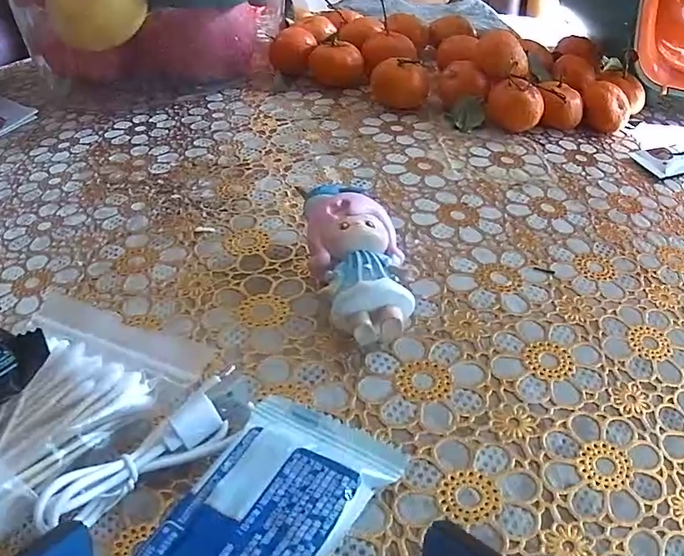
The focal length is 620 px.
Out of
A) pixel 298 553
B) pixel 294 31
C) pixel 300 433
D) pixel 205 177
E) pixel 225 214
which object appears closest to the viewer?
pixel 298 553

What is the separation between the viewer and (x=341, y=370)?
0.213 meters

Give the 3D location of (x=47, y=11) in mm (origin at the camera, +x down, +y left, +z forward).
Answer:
(-187, 187, 356)

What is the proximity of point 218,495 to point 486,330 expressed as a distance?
12.0 cm

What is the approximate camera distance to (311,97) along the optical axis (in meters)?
0.389

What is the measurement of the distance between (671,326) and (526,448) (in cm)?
9.8

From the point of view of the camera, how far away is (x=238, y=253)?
26.3cm

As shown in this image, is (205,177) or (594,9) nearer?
(205,177)

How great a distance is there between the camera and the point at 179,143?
13.52 inches

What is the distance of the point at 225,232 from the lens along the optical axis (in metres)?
0.274

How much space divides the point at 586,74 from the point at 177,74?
270 mm

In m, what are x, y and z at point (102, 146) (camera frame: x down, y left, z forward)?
(-0.083, 0.140, 0.347)

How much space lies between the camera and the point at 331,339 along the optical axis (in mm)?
224

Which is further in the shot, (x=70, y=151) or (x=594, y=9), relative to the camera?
(x=594, y=9)

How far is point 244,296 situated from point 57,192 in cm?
14.2

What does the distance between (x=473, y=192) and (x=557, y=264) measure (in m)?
0.062

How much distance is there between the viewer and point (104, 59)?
0.377 m

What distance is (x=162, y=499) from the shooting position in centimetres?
17.0

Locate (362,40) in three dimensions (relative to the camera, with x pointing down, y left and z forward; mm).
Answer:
(-166, -18, 411)

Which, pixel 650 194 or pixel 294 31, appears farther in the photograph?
pixel 294 31

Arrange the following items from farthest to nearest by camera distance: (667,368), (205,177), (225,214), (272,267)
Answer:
1. (205,177)
2. (225,214)
3. (272,267)
4. (667,368)

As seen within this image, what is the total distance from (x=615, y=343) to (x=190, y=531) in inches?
6.71

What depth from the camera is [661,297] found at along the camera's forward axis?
24.8cm
